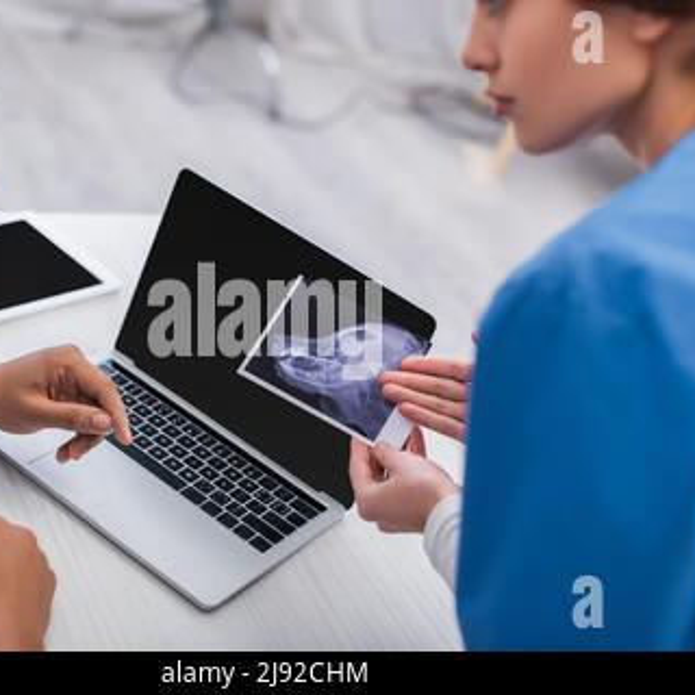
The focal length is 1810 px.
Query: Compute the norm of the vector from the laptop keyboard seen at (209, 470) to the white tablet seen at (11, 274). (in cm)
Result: 36 cm
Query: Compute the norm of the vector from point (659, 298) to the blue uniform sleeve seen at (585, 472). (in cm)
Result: 13 cm
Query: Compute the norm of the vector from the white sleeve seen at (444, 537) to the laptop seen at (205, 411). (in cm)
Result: 29 cm
